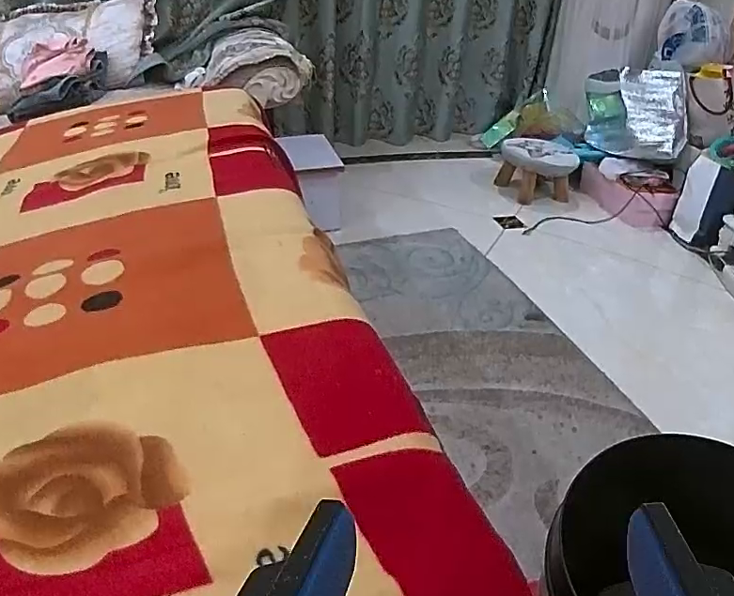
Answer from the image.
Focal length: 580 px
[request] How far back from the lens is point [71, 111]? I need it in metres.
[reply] It's roughly 0.971 m from the lens.
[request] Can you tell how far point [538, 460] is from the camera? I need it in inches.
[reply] Looks like 36.9 in.
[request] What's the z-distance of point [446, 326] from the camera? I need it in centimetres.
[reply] That's 125.6 cm.
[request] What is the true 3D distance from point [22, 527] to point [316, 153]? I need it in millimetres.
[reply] They're about 1453 mm apart.
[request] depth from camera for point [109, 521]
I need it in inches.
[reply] It's roughly 10.8 in from the lens.
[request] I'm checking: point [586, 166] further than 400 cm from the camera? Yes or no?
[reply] No.
